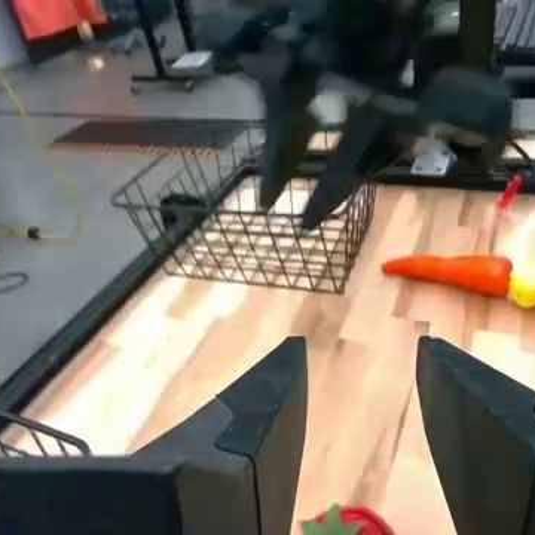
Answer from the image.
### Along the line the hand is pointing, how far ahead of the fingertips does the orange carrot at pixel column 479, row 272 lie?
15.2 inches

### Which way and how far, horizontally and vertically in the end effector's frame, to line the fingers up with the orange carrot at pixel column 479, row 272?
right: 6.3 inches, down: 4.7 inches

